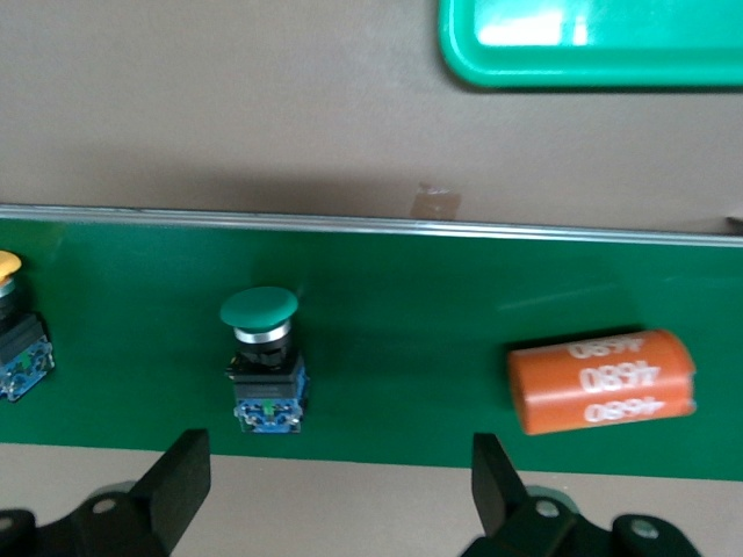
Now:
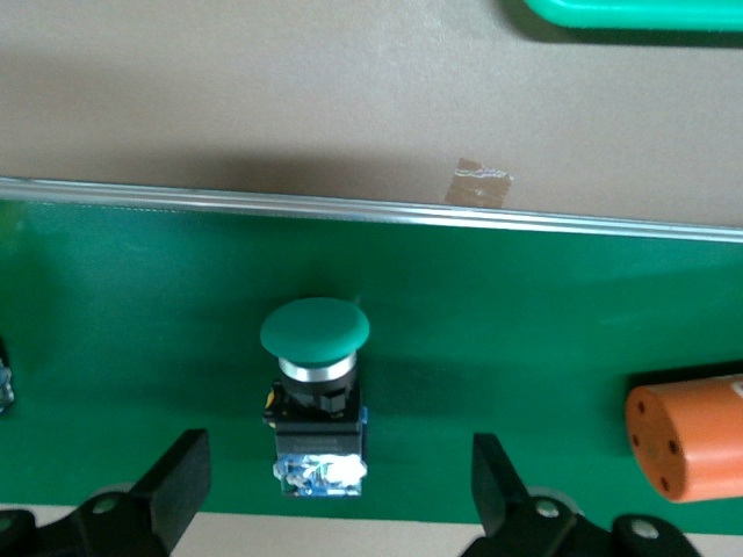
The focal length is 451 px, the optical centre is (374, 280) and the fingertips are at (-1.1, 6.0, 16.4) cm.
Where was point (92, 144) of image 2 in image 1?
[123, 179]
